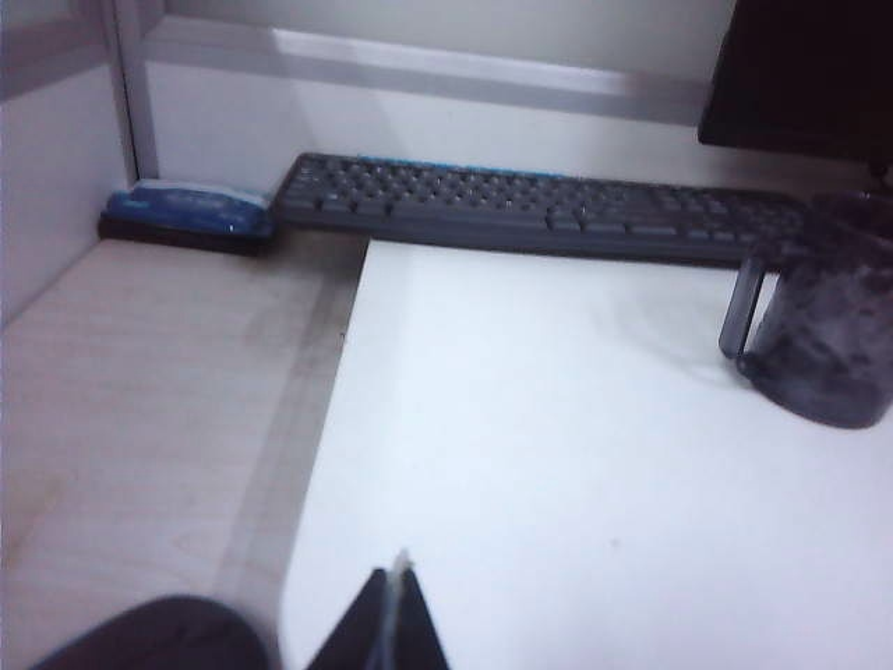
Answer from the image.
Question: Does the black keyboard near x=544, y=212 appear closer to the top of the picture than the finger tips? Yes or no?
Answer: Yes.

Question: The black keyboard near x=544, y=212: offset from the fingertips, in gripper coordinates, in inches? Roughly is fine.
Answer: You'd move 3 inches right, 3 inches down and 15 inches forward.

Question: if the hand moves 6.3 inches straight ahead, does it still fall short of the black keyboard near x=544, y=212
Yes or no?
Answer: yes

